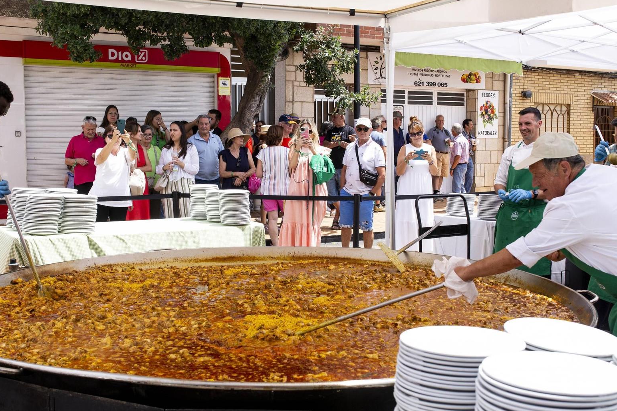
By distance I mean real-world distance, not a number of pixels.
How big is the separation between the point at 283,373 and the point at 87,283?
6.04 ft

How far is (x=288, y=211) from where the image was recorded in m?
7.14

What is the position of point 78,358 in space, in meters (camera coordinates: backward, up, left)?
(-2.51, -0.61, 0.91)

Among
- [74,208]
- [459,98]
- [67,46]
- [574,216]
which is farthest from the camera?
[459,98]

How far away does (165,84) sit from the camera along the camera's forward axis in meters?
12.3

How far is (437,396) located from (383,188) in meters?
6.99

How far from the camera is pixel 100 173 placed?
6.74m

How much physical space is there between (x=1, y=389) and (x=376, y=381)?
4.55 ft

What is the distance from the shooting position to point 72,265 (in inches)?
160

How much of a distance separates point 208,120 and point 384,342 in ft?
20.1

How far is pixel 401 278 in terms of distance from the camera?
392 cm

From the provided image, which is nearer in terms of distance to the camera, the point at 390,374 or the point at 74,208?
the point at 390,374

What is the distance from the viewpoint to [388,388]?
2.07 m

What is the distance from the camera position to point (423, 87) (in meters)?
16.2

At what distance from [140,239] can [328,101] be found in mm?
9795

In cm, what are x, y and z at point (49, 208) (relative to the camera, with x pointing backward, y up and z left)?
(-487, -2, 199)

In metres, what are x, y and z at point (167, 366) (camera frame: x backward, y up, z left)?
(-2.46, -0.62, 0.54)

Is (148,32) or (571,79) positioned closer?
(148,32)

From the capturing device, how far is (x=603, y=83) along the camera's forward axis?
19.7 meters

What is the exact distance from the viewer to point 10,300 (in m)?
3.37

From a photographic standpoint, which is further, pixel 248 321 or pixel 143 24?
pixel 143 24

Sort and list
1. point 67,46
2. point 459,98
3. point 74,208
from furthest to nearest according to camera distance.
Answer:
point 459,98, point 67,46, point 74,208

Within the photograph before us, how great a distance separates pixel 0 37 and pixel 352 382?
10.8m
